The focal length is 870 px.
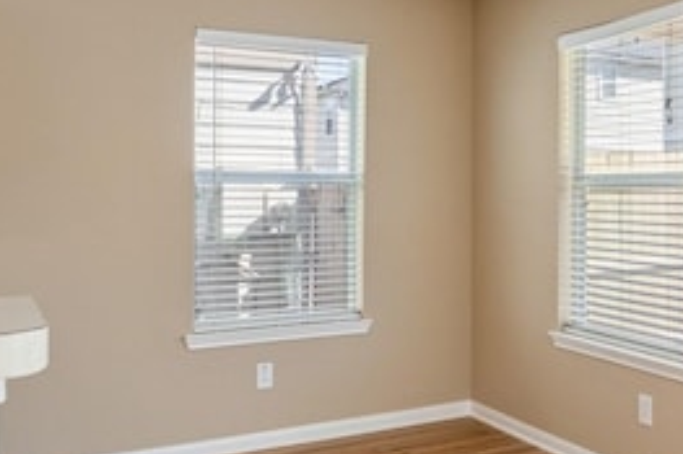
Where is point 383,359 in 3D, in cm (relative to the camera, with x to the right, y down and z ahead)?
(25, 73, 485)

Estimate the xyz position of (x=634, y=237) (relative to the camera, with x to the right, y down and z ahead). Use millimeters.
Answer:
(1334, 48, 3796)

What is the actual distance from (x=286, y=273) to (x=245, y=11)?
1344 mm

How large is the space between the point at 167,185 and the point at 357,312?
121cm

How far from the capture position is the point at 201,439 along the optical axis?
4.47 meters

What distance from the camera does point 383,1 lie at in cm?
477

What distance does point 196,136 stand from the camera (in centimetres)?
440

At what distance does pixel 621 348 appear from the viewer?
12.5 ft

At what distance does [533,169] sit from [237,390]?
1.88 metres

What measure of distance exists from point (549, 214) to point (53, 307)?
2370mm

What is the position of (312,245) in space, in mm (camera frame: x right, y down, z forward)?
(-130, 95, 4703)

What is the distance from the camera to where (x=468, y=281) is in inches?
199

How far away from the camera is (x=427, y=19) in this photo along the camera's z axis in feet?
16.0

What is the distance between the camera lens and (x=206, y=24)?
14.4 feet

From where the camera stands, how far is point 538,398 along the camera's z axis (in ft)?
14.6

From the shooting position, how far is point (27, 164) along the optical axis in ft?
13.5

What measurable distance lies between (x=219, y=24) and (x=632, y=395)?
8.68ft

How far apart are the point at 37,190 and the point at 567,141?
96.8 inches

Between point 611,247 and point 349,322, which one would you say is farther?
point 349,322
